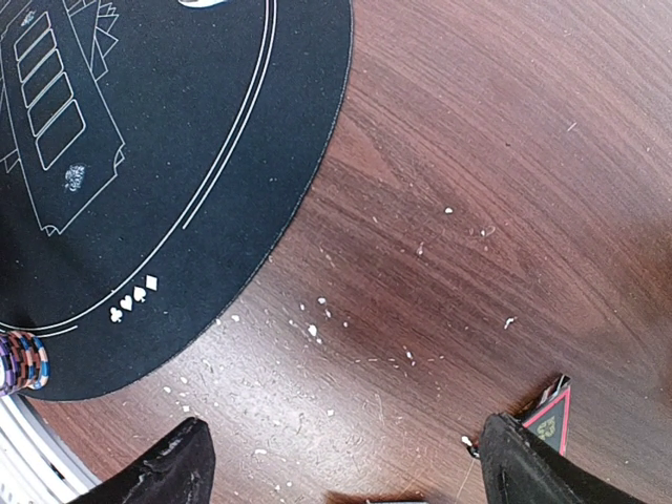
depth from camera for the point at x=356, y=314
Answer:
Roughly 6.8 inches.
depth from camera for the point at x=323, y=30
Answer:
Roughly 7.2 inches.
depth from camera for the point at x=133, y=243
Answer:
Roughly 7.0 inches.
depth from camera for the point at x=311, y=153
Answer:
Roughly 7.0 inches.
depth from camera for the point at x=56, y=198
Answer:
Roughly 7.2 inches.
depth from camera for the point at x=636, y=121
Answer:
Roughly 6.9 inches.
